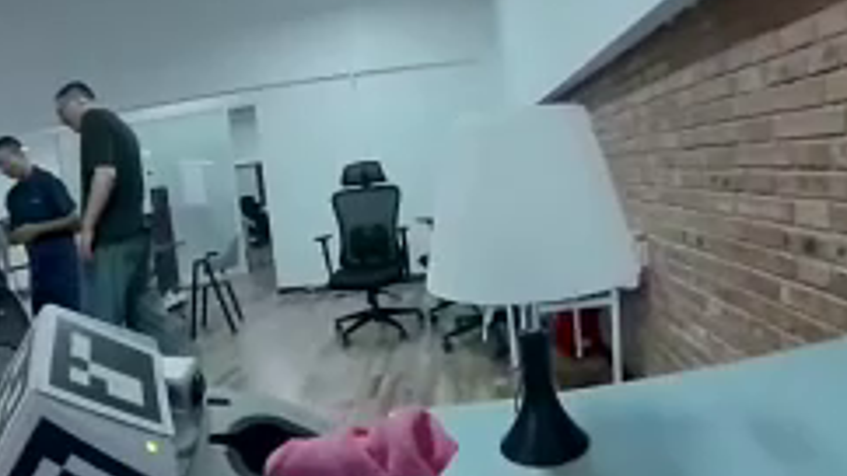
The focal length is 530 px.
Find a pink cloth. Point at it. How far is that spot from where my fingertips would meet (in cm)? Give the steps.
Where the fingertips would meet: pixel (427, 457), depth ≈ 10.7 cm
Pink cloth: pixel (407, 442), depth ≈ 26.2 cm
Forward = object depth - fingertip depth = 26.2 - 10.7 = 15.5 cm
Right of the fingertips ≈ -2.0 cm
Down from the fingertips ≈ 6.9 cm
Straight-line distance = √(forward² + right² + down²) = √(15.5² + (-2.0)² + 6.9²) = 17.1 cm
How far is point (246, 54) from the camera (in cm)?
460.5
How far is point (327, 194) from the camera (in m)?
4.764
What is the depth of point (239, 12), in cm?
456.0
